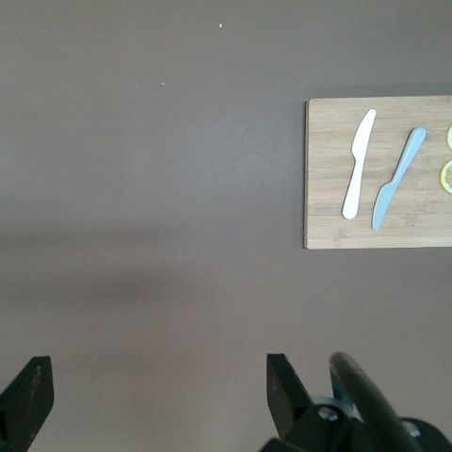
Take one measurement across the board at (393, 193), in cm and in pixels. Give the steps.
Real size ≈ 23.7 cm
Edge pixels: (393, 97), (393, 247)
Size in the image = 247 − 97 = 150 px
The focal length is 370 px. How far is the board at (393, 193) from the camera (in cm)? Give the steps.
Depth = focal length × real size ÷ size in the image = 370 × 23.7 ÷ 150 = 58.5 cm
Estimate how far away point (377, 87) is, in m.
0.574
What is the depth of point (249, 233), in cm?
60.4
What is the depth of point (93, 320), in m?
0.625
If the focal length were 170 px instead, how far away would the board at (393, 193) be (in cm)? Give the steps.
Depth = focal length × real size ÷ size in the image = 170 × 23.7 ÷ 150 = 26.9 cm
